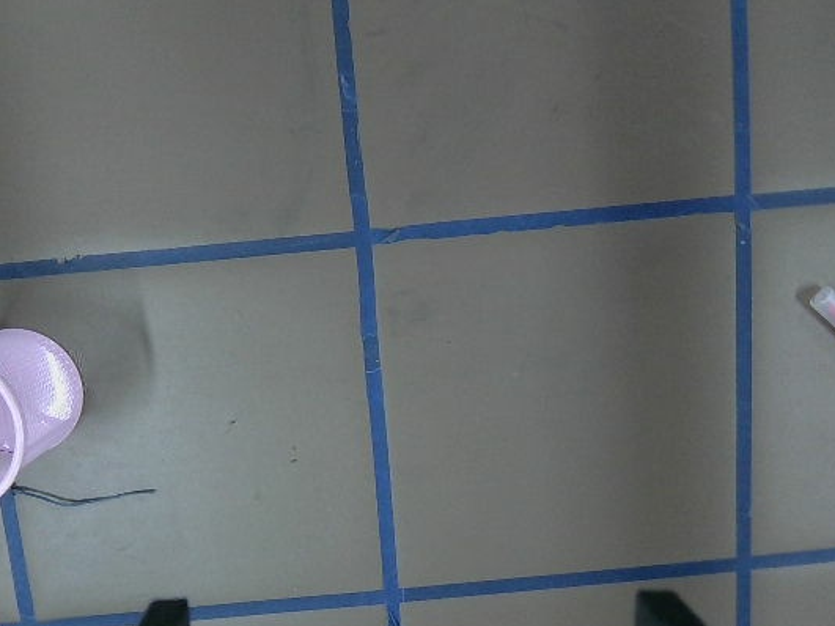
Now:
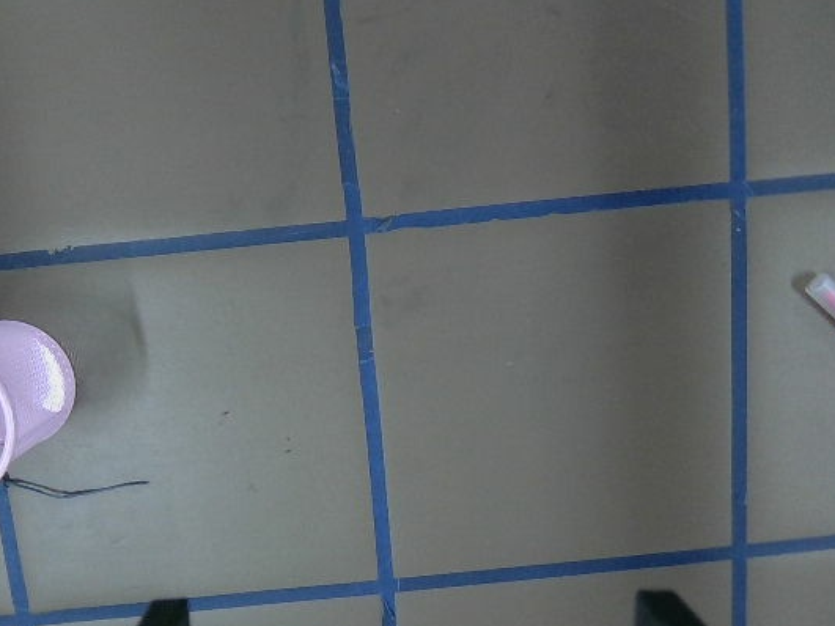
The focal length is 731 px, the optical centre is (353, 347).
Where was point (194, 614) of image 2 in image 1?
[197, 622]
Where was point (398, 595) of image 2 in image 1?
[403, 605]
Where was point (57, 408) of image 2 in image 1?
[65, 416]
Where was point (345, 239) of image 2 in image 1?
[352, 250]
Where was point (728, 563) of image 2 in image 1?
[733, 575]
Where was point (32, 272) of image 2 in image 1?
[41, 281]
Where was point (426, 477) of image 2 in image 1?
[432, 487]
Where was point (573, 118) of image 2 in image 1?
[579, 132]
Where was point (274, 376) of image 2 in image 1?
[281, 386]
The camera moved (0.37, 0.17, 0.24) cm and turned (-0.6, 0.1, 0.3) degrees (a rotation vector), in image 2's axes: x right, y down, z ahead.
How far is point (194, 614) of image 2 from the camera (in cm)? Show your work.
Same point in image 1: (197, 622)
Lens distortion: small
With the camera's turn undone = (197, 622) rotated by (0.6, -0.1, -0.3) degrees = (198, 614)
Parallax in x = 198 - 194 = 4 px, too small to triangulate
Depth by eye ≈ 49.7 cm
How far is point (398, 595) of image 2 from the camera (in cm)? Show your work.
Same point in image 1: (403, 605)
Lens distortion: small
With the camera's turn undone = (403, 605) rotated by (0.6, -0.1, -0.3) degrees = (403, 596)
Parallax in x = 403 - 398 = 5 px, too small to triangulate
Depth by eye ≈ 49.6 cm
